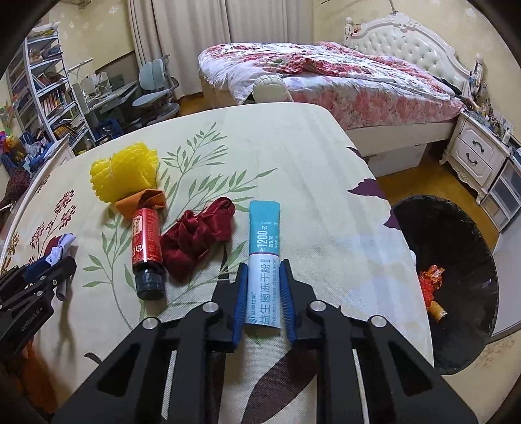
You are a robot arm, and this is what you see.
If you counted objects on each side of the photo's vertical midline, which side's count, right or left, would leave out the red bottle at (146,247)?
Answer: right
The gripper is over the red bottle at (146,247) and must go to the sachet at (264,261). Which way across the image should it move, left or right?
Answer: right
